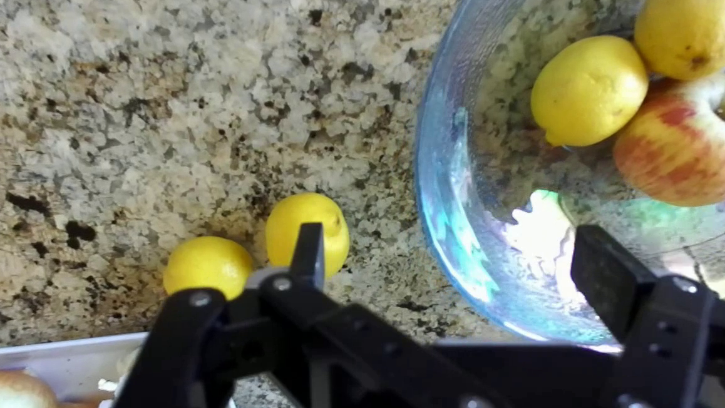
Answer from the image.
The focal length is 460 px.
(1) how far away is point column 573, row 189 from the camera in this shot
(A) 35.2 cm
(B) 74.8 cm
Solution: A
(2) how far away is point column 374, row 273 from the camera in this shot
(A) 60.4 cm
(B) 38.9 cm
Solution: B
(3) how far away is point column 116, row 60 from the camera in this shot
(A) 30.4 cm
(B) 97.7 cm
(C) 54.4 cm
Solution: A
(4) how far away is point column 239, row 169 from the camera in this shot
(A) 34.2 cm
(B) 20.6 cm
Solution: A
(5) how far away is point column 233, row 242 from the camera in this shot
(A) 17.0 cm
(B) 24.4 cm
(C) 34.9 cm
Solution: C
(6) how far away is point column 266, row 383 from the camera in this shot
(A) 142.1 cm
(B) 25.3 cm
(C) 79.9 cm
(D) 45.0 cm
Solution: D
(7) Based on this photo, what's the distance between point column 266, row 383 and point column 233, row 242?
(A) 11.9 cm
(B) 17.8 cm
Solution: B
